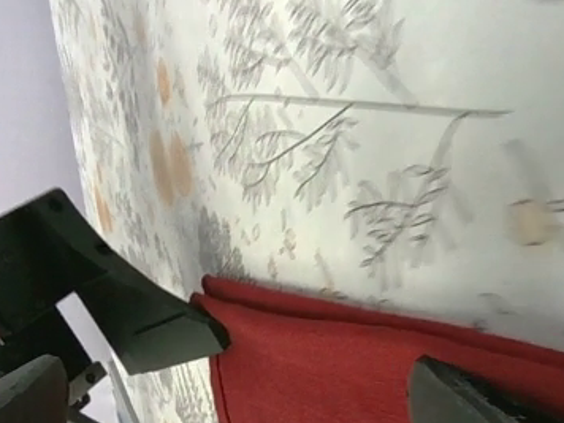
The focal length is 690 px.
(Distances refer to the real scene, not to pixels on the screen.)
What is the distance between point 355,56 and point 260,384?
0.144m

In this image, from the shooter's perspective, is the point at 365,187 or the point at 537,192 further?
the point at 365,187

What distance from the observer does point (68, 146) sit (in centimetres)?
75.3

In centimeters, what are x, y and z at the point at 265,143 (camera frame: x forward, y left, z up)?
(21.6, 0.6, 2.1)

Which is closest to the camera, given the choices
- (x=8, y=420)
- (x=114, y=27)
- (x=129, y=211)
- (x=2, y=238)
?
(x=8, y=420)

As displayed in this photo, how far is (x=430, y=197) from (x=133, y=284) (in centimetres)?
19.0

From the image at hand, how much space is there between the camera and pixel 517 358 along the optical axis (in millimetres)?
120

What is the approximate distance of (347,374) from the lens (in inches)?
7.34

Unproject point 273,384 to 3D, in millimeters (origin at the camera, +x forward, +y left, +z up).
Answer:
(246, 3, -63)

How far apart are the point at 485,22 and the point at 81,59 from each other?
47.7 cm

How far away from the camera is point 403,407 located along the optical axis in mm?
163

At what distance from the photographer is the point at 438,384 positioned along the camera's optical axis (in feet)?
0.417

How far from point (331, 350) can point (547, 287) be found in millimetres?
85

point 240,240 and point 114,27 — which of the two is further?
point 114,27

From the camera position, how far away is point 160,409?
20.62 inches

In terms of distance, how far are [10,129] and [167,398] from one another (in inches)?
15.17

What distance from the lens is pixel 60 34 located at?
0.628m

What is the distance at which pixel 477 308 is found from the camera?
13.2 centimetres

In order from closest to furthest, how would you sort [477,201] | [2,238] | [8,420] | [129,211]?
[8,420], [477,201], [2,238], [129,211]

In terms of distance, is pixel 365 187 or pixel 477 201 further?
pixel 365 187

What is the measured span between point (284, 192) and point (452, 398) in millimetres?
103

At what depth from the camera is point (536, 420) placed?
0.103m

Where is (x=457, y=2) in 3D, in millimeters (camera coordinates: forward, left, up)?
(123, -30, 35)
